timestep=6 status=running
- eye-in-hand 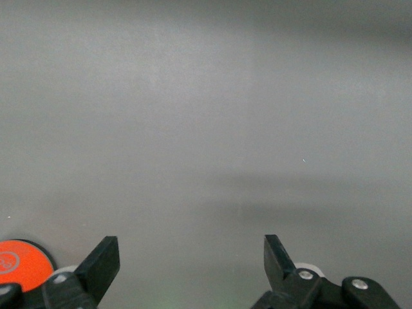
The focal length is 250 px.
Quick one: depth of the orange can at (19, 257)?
About 22.4 inches
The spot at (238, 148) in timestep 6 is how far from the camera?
About 22.5 inches
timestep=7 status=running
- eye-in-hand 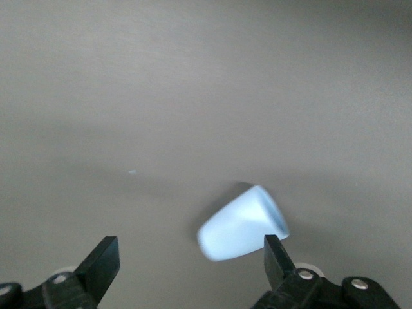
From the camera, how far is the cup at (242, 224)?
About 14.5 inches
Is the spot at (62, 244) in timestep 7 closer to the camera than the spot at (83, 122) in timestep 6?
Yes
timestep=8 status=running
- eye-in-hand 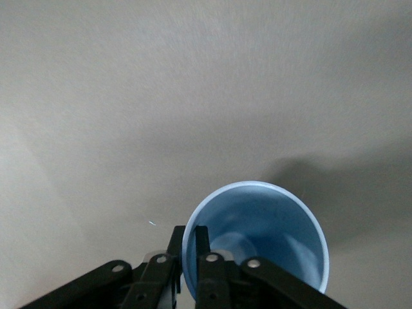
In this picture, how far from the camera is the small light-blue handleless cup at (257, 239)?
About 7.9 inches
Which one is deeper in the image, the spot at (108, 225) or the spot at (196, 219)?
The spot at (108, 225)
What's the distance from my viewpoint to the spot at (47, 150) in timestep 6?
About 22.8 inches
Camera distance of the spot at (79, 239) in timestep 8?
About 14.5 inches
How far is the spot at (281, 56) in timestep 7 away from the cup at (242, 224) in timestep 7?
About 9.6 inches
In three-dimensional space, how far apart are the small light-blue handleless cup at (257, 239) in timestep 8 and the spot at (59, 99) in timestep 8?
About 9.6 inches
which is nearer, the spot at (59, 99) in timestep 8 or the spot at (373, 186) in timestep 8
The spot at (373, 186) in timestep 8
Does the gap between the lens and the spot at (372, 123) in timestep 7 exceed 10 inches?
Yes
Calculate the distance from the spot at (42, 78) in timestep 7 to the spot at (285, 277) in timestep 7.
About 17.1 inches
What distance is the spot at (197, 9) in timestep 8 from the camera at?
About 6.8 inches
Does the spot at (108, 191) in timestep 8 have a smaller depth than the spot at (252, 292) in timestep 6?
Yes
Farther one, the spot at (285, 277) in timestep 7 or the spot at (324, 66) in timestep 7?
The spot at (324, 66) in timestep 7
